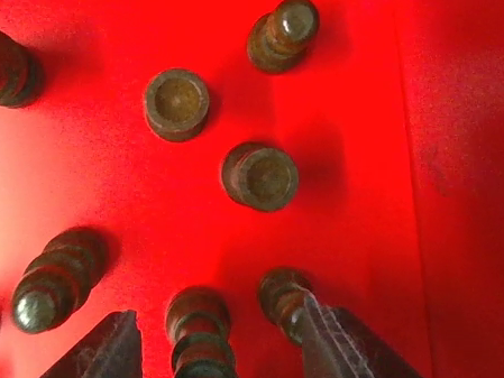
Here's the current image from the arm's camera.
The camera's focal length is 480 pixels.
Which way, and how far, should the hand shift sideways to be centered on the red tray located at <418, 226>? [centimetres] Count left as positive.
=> -5.2
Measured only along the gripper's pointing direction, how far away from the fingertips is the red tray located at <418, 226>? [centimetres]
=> 4.6
